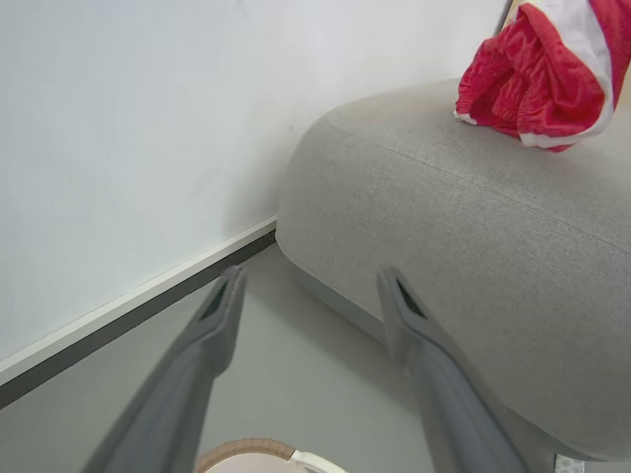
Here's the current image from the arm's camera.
Input: Tell me if the light grey sofa at [539, 263] is beyond 20cm from the camera. (yes/no)
Output: yes
Input: Which is the more faraway one, pixel [24, 47] or pixel [6, 380]? Answer in a sentence.
Output: Measured from the camera, the farther of pixel [24, 47] and pixel [6, 380] is pixel [6, 380].
Input: Has pixel [252, 217] got more than 100cm of space between it and the camera? (yes/no)
Output: no
Input: If I drew a straight line from the light grey sofa at [539, 263] to pixel [100, 234], how long would it be in centimeters? Answer in a sentence.
Output: The distance separating the light grey sofa at [539, 263] and pixel [100, 234] is roughly 49.3cm.
Input: Of pixel [39, 54] and pixel [469, 162], which has the smaller depth? Answer in a sentence.
Output: In the depth comparison of pixel [39, 54] and pixel [469, 162], the closer one is pixel [39, 54].
Input: How far away does pixel [100, 234] sit from the point where this was shot in centimeters? Answer in a sentence.
Output: The distance from the camera to pixel [100, 234] is 38.5cm.
Input: Report the point-to-point distance between pixel [84, 393] and pixel [39, 54]. (Unit: centimeters) Answer in a sentence.
Output: The estimated distance from pixel [39, 54] to pixel [84, 393] is 40.3cm.
Input: Please tell me the depth of pixel [84, 393] as seen from the camera. (Unit: centimeters) Answer in a sentence.
Output: Pixel [84, 393] has a depth from the camera of 40.2cm.
